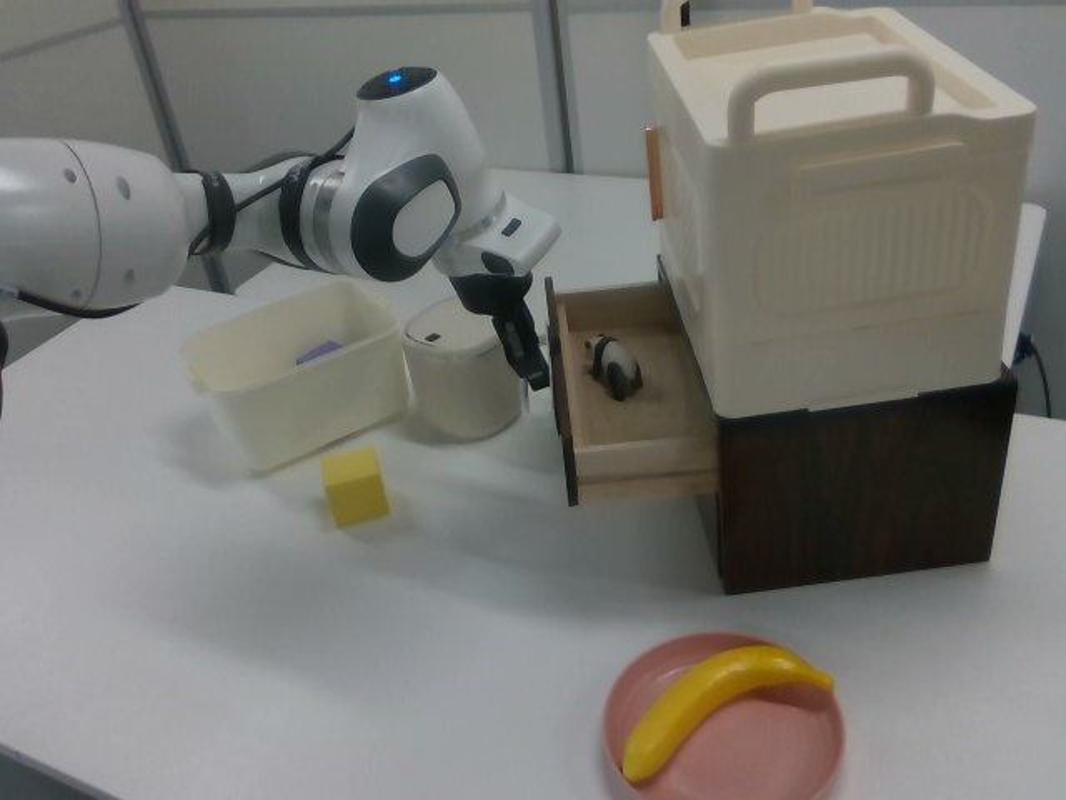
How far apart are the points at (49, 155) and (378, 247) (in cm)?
25.6
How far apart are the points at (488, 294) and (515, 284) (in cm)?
2.7
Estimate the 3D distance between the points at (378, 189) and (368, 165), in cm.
2.3
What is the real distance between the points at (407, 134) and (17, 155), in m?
0.303
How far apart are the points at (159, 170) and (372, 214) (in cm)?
17.8
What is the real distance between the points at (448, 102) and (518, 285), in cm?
19.1
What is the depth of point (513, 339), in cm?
96.1
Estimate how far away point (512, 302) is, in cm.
94.8
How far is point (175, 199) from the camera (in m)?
0.648
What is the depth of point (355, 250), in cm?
79.2
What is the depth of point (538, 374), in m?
1.028
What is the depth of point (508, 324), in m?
0.964
